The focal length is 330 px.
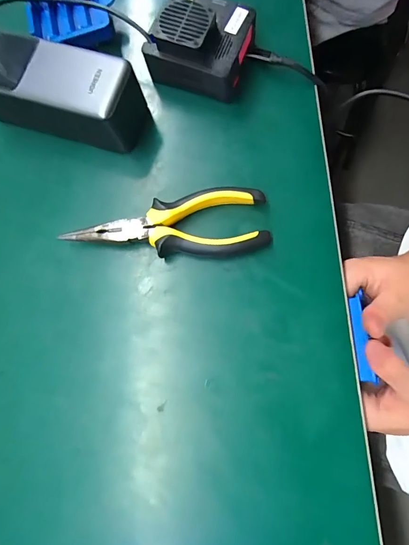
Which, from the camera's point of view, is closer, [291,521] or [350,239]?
[291,521]

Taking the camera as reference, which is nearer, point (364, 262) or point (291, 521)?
point (291, 521)

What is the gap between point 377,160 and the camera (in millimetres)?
1053

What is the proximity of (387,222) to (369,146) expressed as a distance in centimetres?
72.5

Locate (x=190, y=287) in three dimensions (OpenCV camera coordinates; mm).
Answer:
(-10, 12, 261)

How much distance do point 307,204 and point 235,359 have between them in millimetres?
141

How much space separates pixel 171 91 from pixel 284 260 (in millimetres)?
183

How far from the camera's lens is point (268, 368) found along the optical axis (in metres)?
0.245

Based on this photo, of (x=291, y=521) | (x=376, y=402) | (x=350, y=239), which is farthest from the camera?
(x=350, y=239)

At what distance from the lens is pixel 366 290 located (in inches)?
10.92

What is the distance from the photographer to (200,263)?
0.860 ft

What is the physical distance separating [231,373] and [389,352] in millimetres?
116

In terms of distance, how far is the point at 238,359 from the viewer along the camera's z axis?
0.817 ft

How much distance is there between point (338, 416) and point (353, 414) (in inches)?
0.42

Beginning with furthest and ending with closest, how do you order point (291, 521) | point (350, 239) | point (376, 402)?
point (350, 239), point (376, 402), point (291, 521)

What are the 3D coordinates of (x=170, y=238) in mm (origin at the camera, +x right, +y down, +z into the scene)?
(-25, -26, 250)

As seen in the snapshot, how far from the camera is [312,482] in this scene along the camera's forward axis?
22.7 centimetres

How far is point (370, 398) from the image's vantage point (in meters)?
0.260

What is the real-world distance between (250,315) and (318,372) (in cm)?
6.3

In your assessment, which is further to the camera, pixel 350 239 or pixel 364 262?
pixel 350 239

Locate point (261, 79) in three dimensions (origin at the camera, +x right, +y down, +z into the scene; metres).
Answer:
(0.051, -0.172, 0.286)

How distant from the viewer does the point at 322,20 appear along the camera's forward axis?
556 mm

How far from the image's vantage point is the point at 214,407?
246 mm
